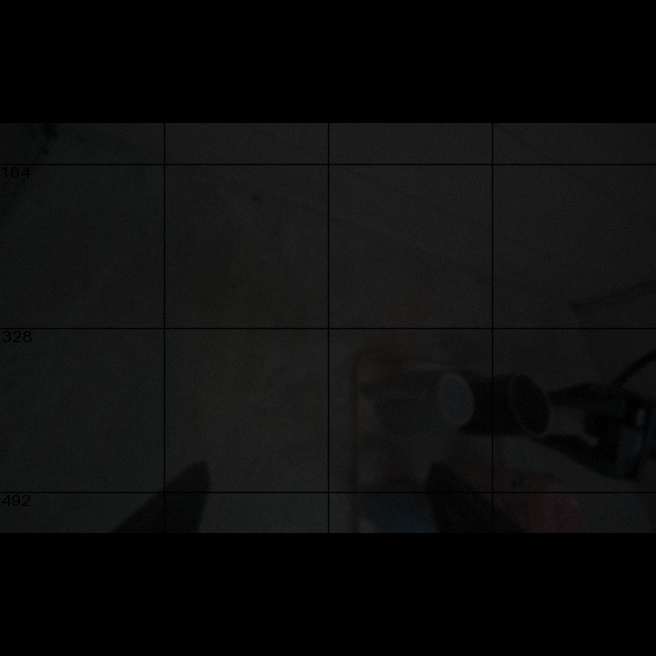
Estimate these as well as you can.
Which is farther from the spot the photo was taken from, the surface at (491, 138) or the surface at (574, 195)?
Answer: the surface at (574, 195)
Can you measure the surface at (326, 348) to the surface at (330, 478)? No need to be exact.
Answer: 6 in
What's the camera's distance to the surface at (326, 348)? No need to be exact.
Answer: 14 in
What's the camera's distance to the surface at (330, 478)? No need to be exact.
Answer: 11 in
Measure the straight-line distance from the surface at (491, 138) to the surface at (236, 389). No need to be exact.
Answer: 19 in
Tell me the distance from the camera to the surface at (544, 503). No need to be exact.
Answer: 9 in
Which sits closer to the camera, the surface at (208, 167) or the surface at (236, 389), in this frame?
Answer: the surface at (236, 389)
